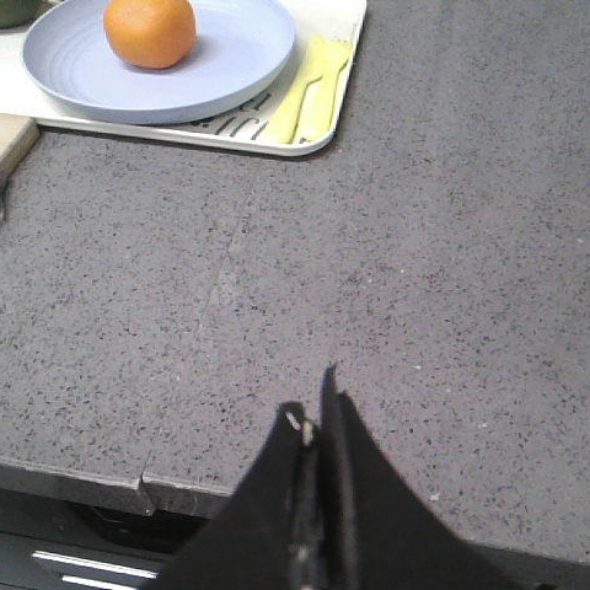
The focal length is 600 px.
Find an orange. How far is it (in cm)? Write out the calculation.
Location: (150, 33)
Edge pixels: (106, 34), (196, 34)
Apparent span = 196 − 106 = 90 px
Physical span ≈ 7.2 cm
Distance from the camera = focal length × physical span / apparent span = 600 × 7.2 / 90 = 48.0 cm
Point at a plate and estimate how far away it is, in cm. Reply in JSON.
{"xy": [242, 48], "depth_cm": 55.5}
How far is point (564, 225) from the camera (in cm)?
40.9
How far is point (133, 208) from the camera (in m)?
0.418
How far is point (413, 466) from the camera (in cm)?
29.9
